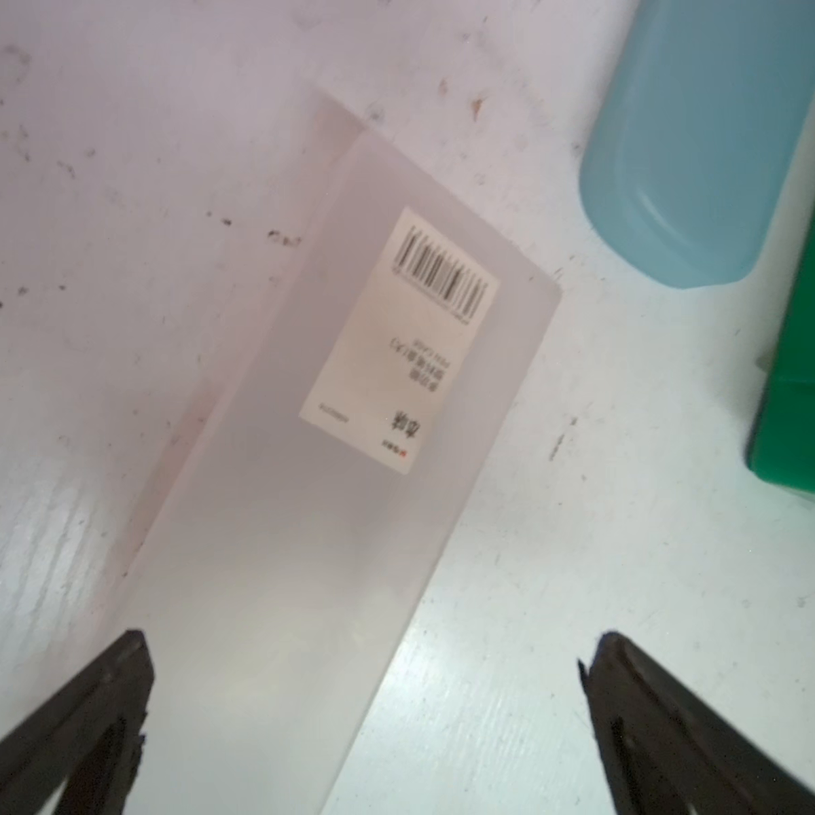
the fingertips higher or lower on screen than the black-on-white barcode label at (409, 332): lower
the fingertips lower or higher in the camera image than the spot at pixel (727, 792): higher
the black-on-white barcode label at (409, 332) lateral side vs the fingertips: right
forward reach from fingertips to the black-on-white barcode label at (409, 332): 4.8 centimetres
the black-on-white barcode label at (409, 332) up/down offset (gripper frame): up 5.0 centimetres
